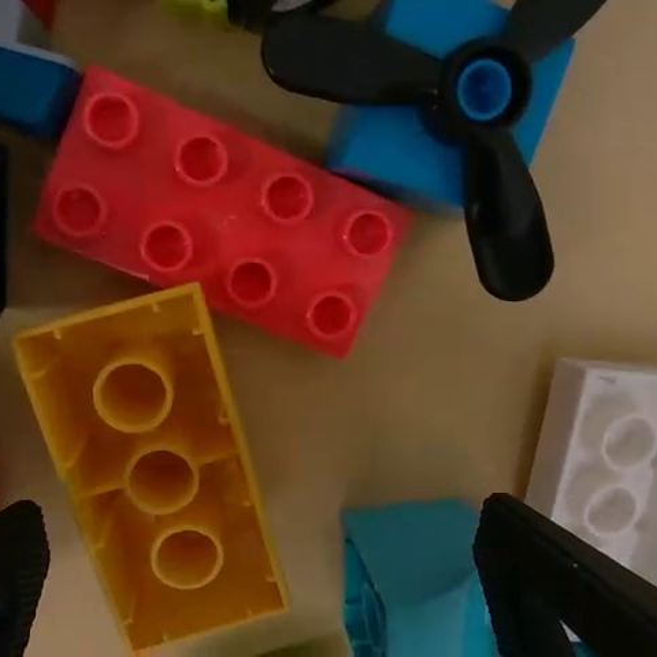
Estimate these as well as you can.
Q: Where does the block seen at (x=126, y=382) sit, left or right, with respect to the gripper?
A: Left.
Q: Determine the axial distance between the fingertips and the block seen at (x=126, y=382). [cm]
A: About 1.3 cm.
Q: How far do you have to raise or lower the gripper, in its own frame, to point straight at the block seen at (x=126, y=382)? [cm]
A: 2.2 cm up.
